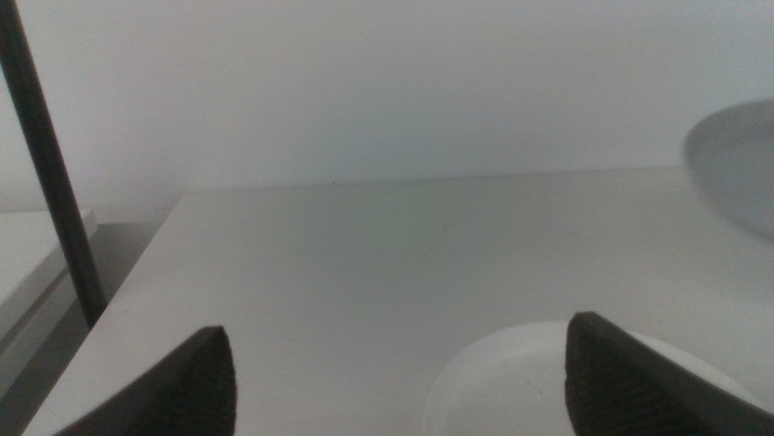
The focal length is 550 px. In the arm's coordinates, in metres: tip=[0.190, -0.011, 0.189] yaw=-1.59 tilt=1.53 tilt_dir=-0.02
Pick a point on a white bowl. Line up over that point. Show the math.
White bowl: at (531, 388)
Spot straight below the gripper: below the picture
Offset right in the picture ≈ 0.083 m
Offset up in the picture ≈ 0.166 m
Picture right, in the arm's axes = (cos(yaw), sin(yaw)) = (cos(-1.59), sin(-1.59)) = (-0.019, -1.000)
Picture up, in the arm's axes = (-sin(yaw), cos(yaw)) = (1.000, -0.019)
Move = offset right × picture right + offset up × picture up = 0.083 × (-0.019, -1.000) + 0.166 × (1.000, -0.019) = (0.164, -0.086) m
Target = tip + move = (0.190, -0.011) + (0.164, -0.086) = (0.354, -0.097) m
Distance to move = √(0.164² + (-0.086)²) = 0.185 m
Lined up already (within 0.02 m)? 0.185 ≥ 0.02, so no
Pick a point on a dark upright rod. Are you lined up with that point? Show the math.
Dark upright rod: at (50, 170)
Spot straight below the gripper: below the picture
Offset right in the picture ≈ -0.243 m
Offset up in the picture ≈ 0.280 m
Picture right, in the arm's axes = (cos(yaw), sin(yaw)) = (cos(-1.59), sin(-1.59)) = (-0.019, -1.000)
Picture up, in the arm's axes = (-sin(yaw), cos(yaw)) = (1.000, -0.019)
Move = offset right × picture right + offset up × picture up = -0.243 × (-0.019, -1.000) + 0.280 × (1.000, -0.019) = (0.285, 0.238) m
Target = tip + move = (0.190, -0.011) + (0.285, 0.238) = (0.475, 0.227) m
Distance to move = √(0.285² + 0.238²) = 0.371 m
Lined up (within 0.02 m)? 0.371 ≥ 0.02, so no
